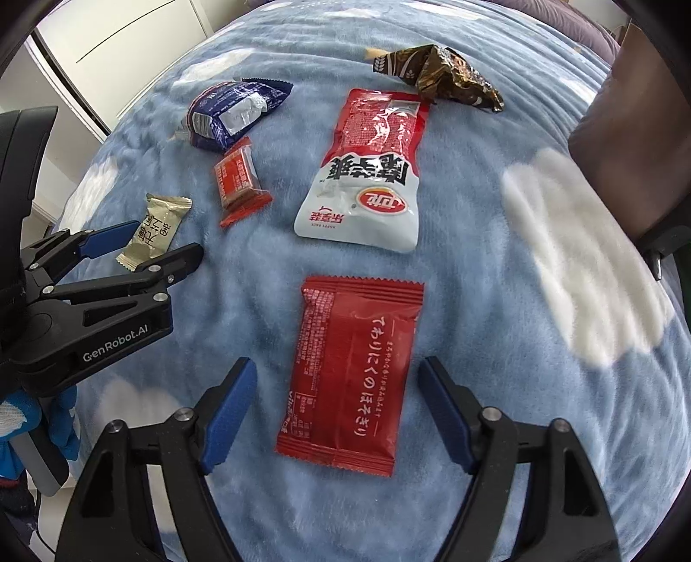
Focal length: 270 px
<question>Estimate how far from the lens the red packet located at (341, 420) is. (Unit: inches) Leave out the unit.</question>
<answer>4.1</answer>
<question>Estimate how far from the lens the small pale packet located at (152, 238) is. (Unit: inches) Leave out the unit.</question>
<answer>5.7</answer>
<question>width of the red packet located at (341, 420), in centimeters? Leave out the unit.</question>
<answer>4.9</answer>
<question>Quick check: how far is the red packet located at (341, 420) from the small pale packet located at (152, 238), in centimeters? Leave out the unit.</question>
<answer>16.1</answer>
